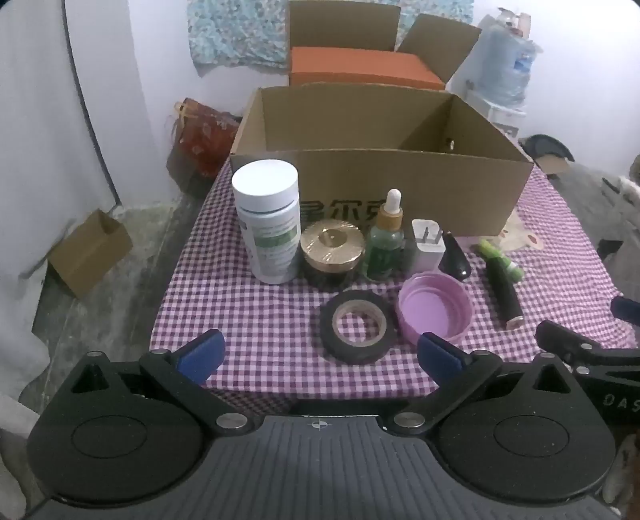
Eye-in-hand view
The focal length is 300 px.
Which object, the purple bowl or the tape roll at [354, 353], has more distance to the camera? purple bowl
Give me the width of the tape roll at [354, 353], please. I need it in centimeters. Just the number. 6.2
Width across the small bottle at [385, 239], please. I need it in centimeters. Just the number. 2.9
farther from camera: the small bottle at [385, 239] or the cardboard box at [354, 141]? cardboard box
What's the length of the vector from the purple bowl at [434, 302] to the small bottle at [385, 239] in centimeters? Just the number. 8.0
